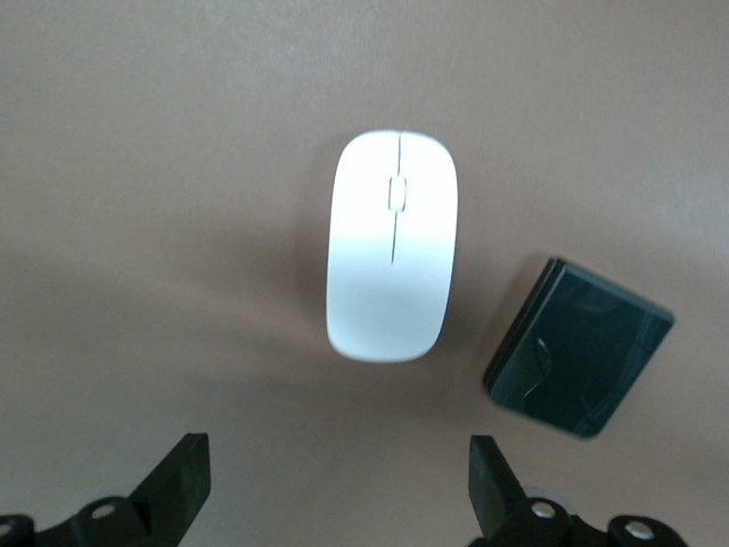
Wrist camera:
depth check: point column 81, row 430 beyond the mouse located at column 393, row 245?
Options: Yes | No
Yes
